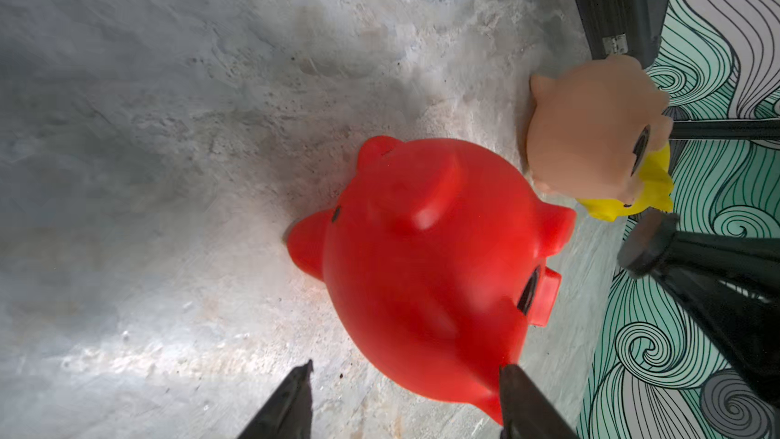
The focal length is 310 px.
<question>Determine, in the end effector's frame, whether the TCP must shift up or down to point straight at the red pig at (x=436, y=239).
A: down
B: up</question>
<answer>B</answer>
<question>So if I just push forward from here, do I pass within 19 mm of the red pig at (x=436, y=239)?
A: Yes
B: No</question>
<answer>B</answer>
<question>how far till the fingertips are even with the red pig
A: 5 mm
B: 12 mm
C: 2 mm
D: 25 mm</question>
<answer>D</answer>
